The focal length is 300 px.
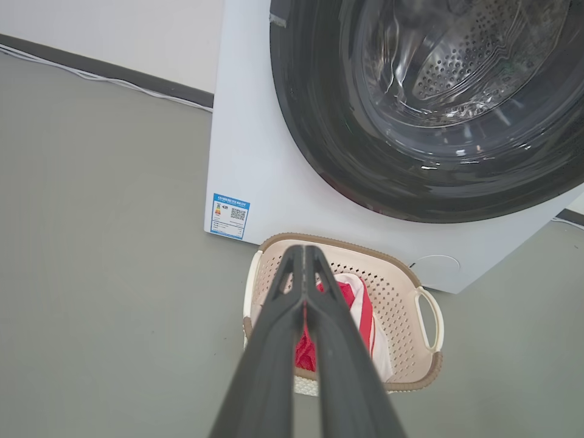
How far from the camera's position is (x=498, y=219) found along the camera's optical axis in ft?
1.667

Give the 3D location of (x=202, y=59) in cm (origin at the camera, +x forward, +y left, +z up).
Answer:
(94.5, 28.6, 50.9)

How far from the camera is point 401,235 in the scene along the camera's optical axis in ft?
1.850

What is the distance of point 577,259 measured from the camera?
3.118ft

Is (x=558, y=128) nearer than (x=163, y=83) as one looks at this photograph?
Yes

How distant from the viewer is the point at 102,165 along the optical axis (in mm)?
747

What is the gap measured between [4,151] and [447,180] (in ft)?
3.147

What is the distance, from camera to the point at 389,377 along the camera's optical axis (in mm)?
491

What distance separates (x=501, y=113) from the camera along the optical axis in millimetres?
401

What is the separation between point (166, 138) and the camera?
0.874m

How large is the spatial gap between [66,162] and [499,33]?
89.6 cm

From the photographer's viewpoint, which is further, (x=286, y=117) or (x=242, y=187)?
(x=242, y=187)

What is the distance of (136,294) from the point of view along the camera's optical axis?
54.4 centimetres

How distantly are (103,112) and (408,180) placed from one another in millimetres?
898

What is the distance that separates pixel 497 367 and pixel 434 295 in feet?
0.631

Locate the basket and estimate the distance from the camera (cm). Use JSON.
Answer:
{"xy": [400, 304], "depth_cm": 55.5}

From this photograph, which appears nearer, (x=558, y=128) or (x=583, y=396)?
(x=558, y=128)

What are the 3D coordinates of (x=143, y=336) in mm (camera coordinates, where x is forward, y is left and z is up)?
(498, 243, -192)
